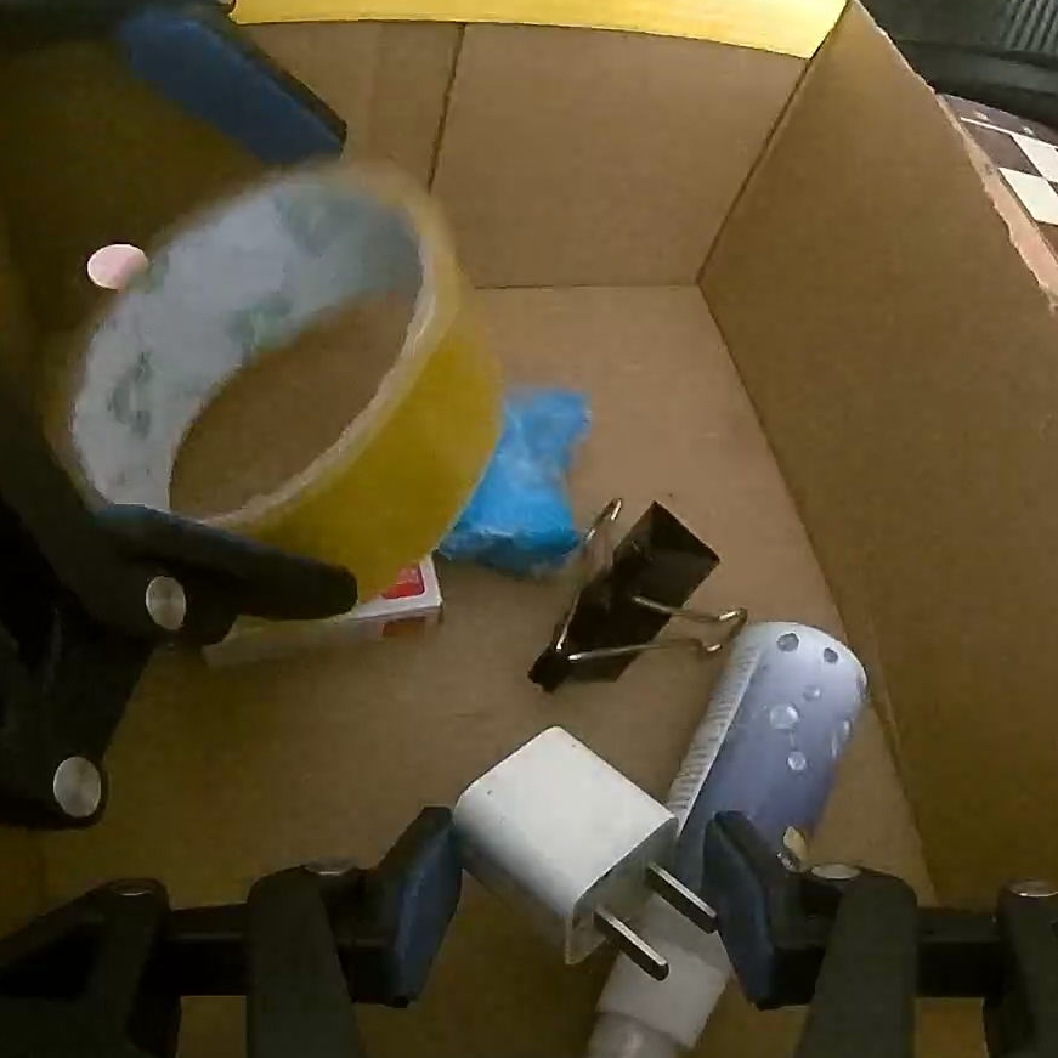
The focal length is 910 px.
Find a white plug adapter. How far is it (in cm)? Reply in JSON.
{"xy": [564, 842], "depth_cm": 12.9}
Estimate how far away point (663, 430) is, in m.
0.25
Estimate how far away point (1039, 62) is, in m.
0.36
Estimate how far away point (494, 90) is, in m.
0.19
